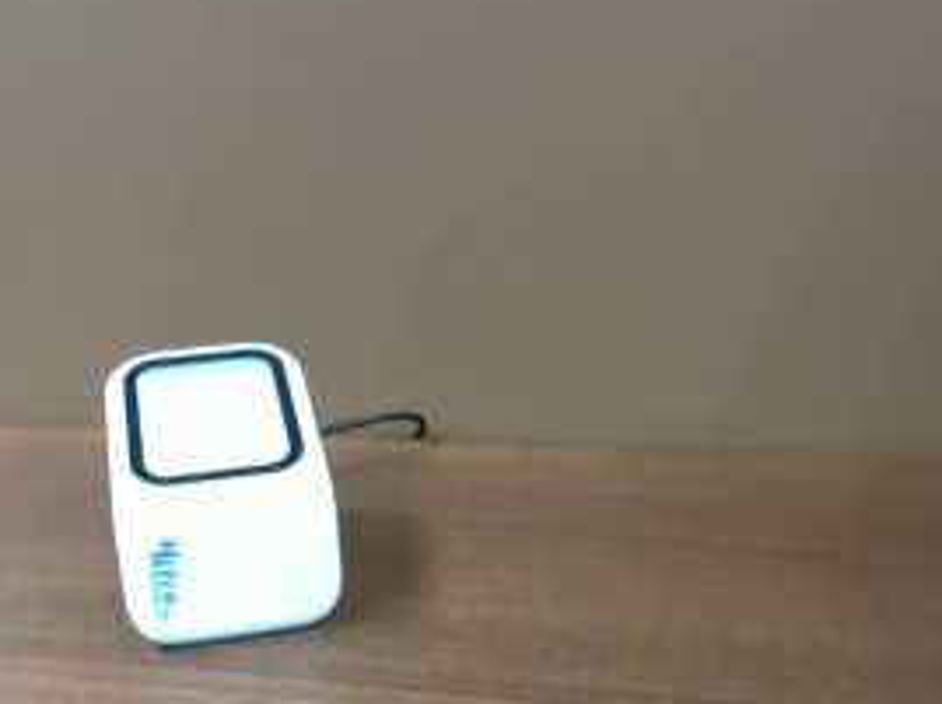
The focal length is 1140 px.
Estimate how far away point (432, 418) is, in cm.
65.6
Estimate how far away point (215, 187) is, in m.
0.62
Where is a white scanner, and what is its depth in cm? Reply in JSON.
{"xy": [222, 488], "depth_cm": 46.8}
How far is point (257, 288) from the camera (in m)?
0.64
